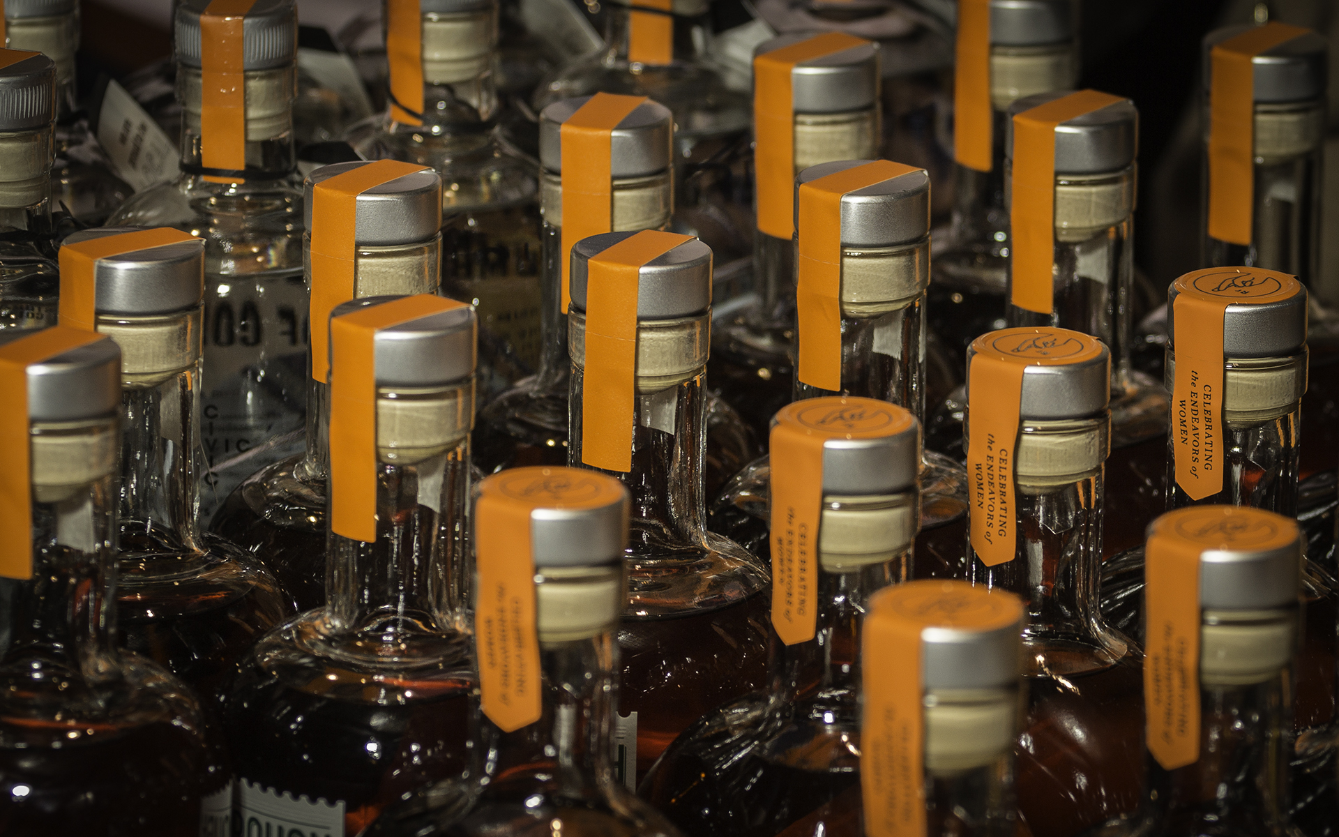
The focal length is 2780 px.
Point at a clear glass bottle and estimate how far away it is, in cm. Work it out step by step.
Pixel: (669, 513)
Endpoints: (644, 232), (692, 718)
Size in pixels = √((692 - 644)² + (718 - 232)²) = 488 px
Physical size ≈ 12.7 cm
Depth = focal length × physical size / size in pixels = 2780 × 12.7 / 488 = 72.3 cm
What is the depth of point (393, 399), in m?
0.622
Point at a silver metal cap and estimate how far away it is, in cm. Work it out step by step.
Pixel: (1238, 554)
Endpoints: (1161, 516), (1300, 586)
Size in pixels = √((1300 - 1161)² + (586 - 516)²) = 156 px
Physical size ≈ 3.2 cm
Depth = focal length × physical size / size in pixels = 2780 × 3.2 / 156 = 57.0 cm
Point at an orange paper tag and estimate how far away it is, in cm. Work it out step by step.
Pixel: (1184, 614)
Endpoints: (1152, 753), (1216, 506)
Size in pixels = √((1216 - 1152)² + (753 - 506)²) = 255 px
Physical size ≈ 5.4 cm
Depth = focal length × physical size / size in pixels = 2780 × 5.4 / 255 = 58.9 cm
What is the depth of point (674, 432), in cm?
72.5
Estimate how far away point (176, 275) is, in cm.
67.6
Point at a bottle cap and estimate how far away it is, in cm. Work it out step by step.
Pixel: (420, 346)
Endpoints: (331, 340), (474, 353)
Size in pixels = √((474 - 331)² + (353 - 340)²) = 144 px
Physical size ≈ 3.2 cm
Depth = focal length × physical size / size in pixels = 2780 × 3.2 / 144 = 61.8 cm
